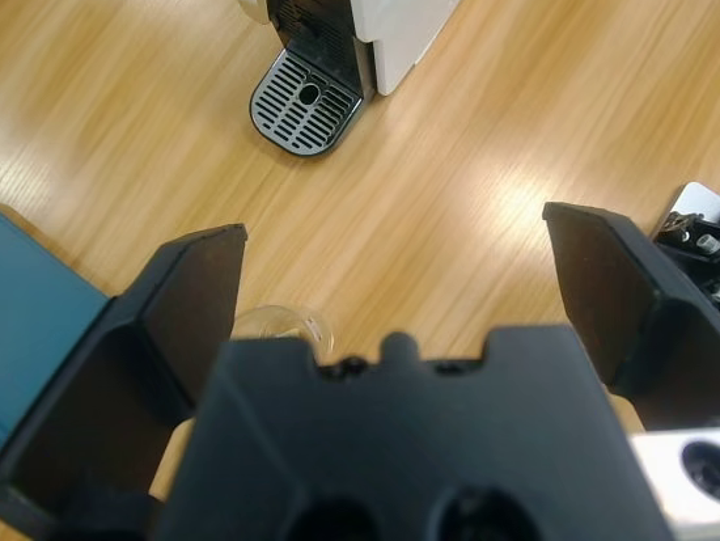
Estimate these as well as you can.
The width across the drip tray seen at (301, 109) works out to 8.4 cm.
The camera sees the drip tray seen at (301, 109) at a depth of 33.9 cm.
